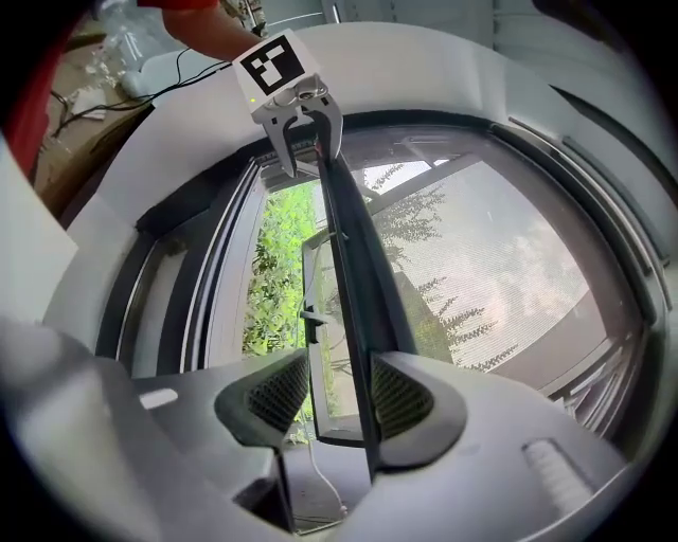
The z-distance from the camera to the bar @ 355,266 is 12.2 centimeters.
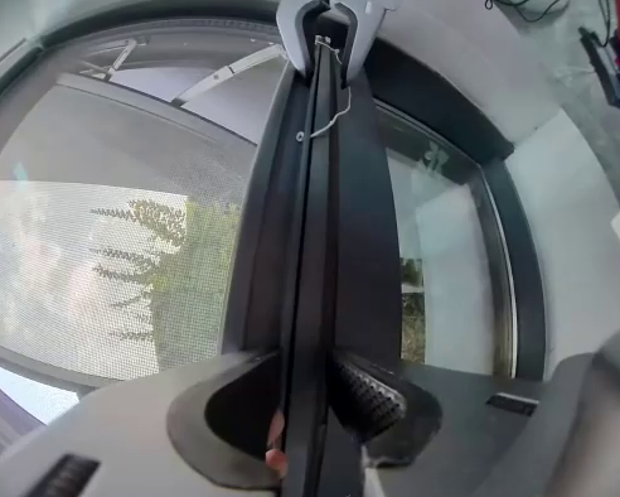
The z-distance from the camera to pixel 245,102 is 42.2 centimeters.
